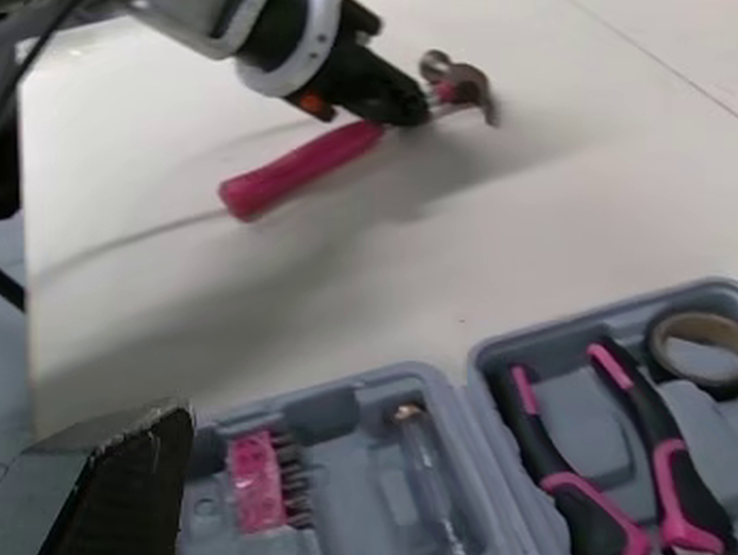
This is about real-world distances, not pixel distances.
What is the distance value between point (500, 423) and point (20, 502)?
244 millimetres

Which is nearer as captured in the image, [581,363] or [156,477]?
[156,477]

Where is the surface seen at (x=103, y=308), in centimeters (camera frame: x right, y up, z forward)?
(-12.8, -1.5, 40.7)

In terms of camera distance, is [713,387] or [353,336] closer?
[713,387]

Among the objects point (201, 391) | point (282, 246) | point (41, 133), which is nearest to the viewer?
point (201, 391)

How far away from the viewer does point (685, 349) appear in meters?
0.320

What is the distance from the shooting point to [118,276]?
0.425 m

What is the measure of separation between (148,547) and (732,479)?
236mm

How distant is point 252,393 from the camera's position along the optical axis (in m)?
0.346

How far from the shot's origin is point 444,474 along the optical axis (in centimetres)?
28.7

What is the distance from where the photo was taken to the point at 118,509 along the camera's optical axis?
0.076 metres

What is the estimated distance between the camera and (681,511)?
254 millimetres

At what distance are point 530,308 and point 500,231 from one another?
2.33 inches

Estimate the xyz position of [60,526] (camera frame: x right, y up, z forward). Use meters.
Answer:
(-0.024, -0.020, 0.065)

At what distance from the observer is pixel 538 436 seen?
291mm

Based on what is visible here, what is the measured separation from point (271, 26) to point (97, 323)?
162 millimetres

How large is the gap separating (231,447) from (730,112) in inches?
13.65

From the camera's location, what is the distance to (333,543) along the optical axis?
27.4cm

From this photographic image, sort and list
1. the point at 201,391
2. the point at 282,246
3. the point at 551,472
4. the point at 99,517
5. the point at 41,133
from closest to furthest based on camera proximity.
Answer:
the point at 99,517 < the point at 551,472 < the point at 201,391 < the point at 282,246 < the point at 41,133

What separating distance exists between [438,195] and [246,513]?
21.7 cm

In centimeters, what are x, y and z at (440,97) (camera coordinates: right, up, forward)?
(4.3, 10.7, 50.7)

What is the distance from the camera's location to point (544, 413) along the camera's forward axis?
304 millimetres

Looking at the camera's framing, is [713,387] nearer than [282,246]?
Yes
